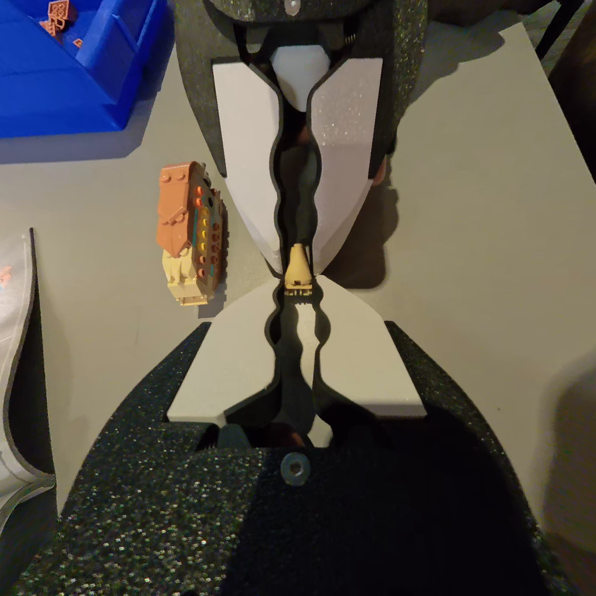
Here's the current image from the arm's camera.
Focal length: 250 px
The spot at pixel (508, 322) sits 138 millimeters from the camera.
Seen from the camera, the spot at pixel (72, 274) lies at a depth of 183 millimeters.
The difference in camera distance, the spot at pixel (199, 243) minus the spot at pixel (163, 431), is 81 millimeters.
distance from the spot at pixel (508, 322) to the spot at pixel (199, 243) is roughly 177 millimeters
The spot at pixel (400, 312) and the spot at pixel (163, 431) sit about 129 millimeters from each other.
